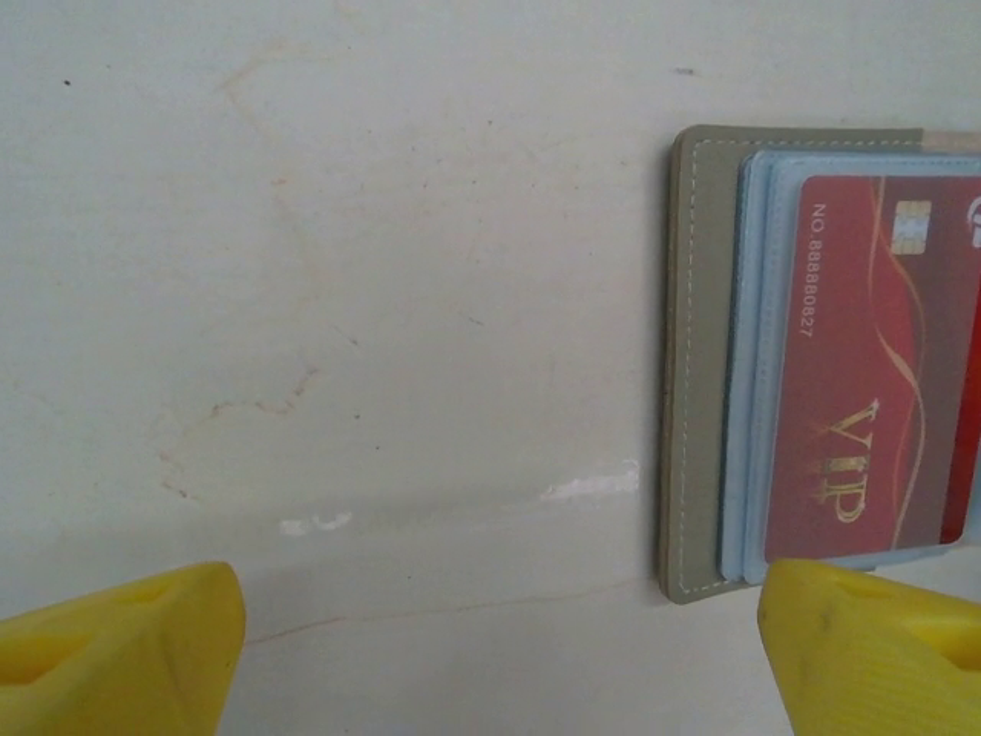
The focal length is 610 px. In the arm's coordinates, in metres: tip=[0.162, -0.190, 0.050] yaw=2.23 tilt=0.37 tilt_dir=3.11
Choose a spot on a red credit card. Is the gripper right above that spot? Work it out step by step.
Red credit card: pixel (886, 256)
Going straight down, the gripper lands at: (457, 499)
Gap right in the picture ≈ 0.096 m
Gap up in the picture ≈ 0.050 m
Picture right, in the arm's axes = (cos(yaw), sin(yaw)) = (cos(2.23), sin(2.23)) = (-0.612, 0.790)
Picture up, in the arm's axes = (-sin(yaw), cos(yaw)) = (-0.790, -0.612)
Move = gap right * picture right + gap up * picture up = 0.096 * (-0.612, 0.790) + 0.050 * (-0.790, -0.612) = (-0.098, 0.045) m
New position = tip + move = (0.162, -0.190) + (-0.098, 0.045) = (0.064, -0.145) m
Length of the move = sqrt((-0.098)^2 + 0.045^2) = 0.108 m
Lined up (within 0.02 m)? 0.108 >= 0.02, so no
